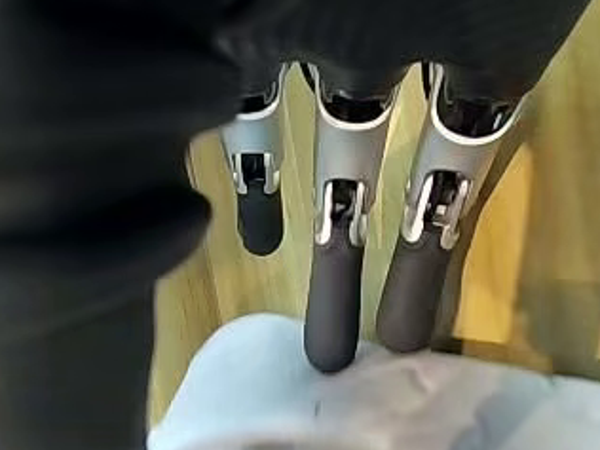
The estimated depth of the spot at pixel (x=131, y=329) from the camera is 0.057 metres.
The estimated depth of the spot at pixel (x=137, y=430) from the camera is 0.063 metres.
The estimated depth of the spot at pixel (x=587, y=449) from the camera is 0.109 metres.
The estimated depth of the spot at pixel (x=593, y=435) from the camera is 0.111 metres.
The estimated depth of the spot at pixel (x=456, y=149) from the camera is 0.110 metres.
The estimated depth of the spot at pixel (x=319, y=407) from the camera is 0.137 metres.
